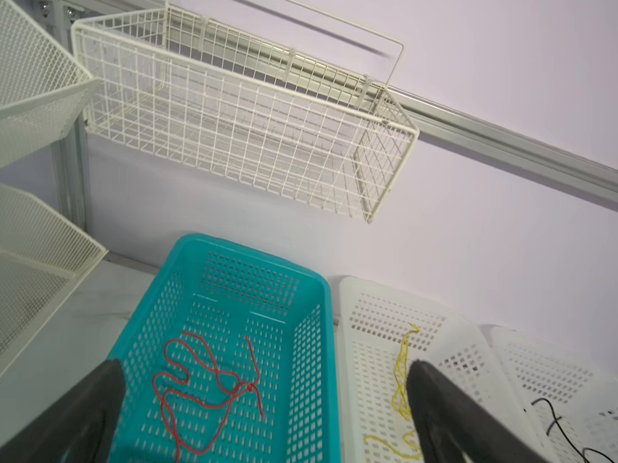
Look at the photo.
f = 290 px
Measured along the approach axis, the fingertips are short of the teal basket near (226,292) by 34.2 centimeters.
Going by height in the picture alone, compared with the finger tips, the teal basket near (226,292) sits higher.
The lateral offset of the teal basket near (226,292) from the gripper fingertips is 7.0 centimeters to the left.
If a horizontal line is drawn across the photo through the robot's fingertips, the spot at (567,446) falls below it.
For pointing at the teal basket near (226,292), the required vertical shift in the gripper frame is down.
